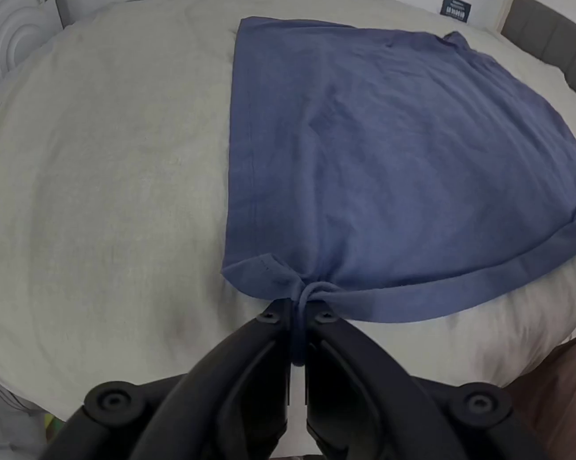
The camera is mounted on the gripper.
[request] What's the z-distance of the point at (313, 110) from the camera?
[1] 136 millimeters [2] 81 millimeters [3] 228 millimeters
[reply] 3
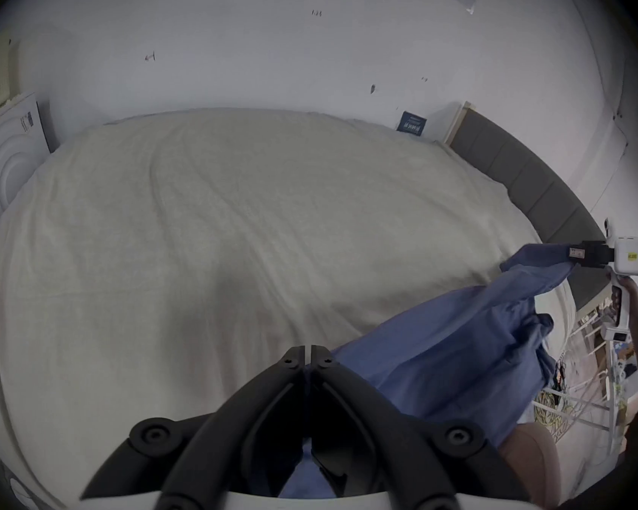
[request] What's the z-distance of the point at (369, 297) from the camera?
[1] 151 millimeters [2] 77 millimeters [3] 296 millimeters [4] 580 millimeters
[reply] 3
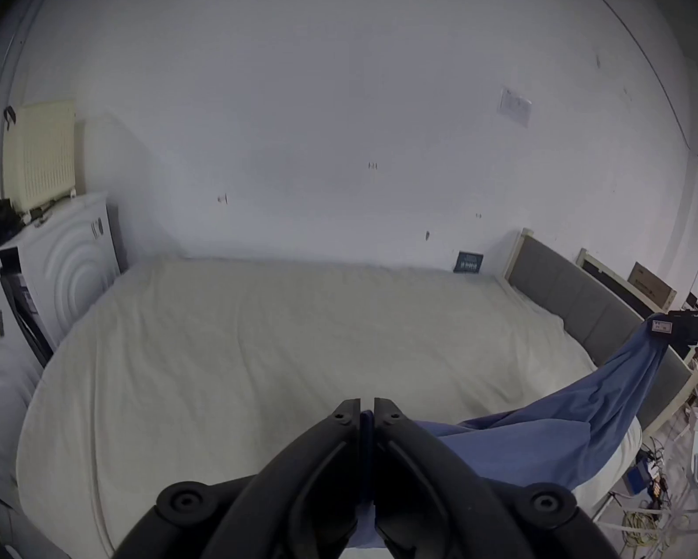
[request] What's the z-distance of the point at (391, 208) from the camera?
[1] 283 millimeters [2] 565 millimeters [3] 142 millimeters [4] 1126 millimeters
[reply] 4
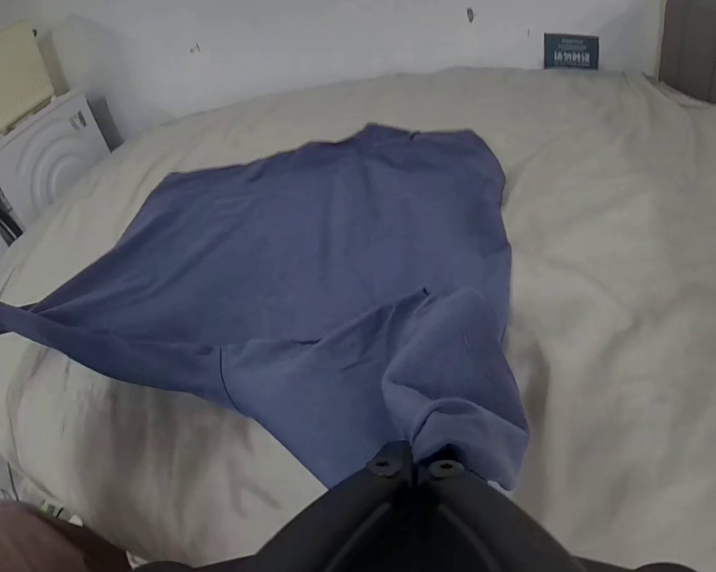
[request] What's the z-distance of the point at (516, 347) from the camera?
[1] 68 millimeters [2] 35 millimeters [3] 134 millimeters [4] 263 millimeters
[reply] 4
